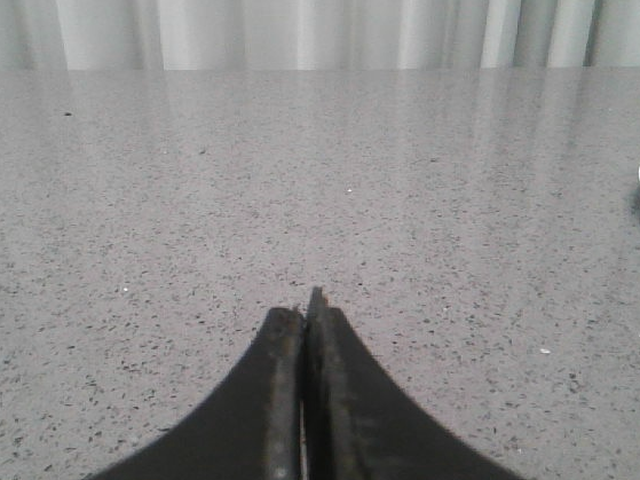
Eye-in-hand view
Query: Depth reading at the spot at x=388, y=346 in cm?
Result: 23.7
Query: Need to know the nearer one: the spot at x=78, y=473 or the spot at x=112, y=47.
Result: spot at x=78, y=473
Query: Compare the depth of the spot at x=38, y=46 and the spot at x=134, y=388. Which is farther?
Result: spot at x=38, y=46
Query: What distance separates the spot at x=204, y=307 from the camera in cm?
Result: 26.0
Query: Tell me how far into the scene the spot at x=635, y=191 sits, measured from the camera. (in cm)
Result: 37.5
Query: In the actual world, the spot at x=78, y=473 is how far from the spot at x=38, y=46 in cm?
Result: 71.2
